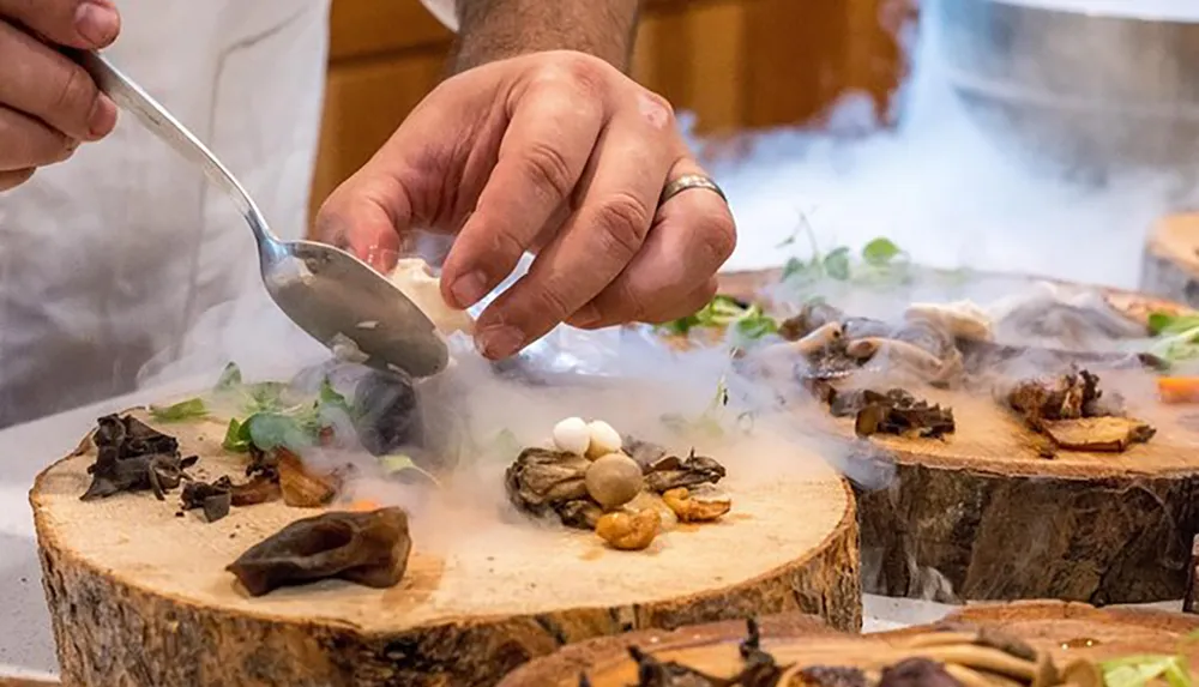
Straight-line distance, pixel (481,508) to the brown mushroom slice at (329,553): 0.08 m.
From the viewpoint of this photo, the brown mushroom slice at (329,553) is 0.78 m away.
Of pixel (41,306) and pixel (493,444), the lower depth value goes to pixel (493,444).
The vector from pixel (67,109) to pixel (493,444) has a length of 0.18 m.
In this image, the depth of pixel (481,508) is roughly 0.85 m.
